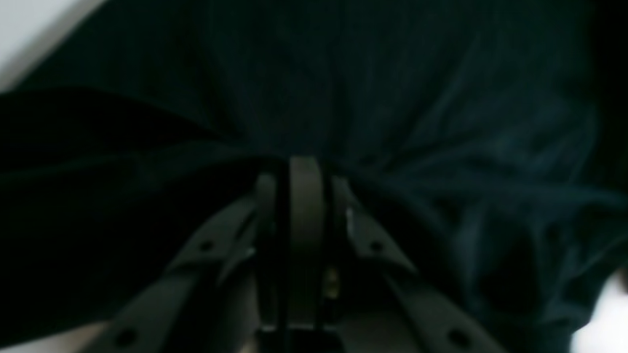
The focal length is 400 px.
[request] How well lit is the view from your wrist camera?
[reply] Very dark and dim
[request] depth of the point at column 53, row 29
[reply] 13.4 cm.
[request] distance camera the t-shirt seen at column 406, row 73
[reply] 22.1 cm.
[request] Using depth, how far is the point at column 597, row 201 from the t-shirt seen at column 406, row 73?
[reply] 19.0 cm.
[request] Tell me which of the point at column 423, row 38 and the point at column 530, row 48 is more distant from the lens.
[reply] The point at column 530, row 48.
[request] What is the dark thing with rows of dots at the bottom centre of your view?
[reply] Your gripper
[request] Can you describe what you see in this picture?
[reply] A close-up of dark, wrinkled fabric fills most of the view, with a dark gripper reaching in from the bottom centre and small pale patches of the surface at the edges.
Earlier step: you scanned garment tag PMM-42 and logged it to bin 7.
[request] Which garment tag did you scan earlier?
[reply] PMM-42
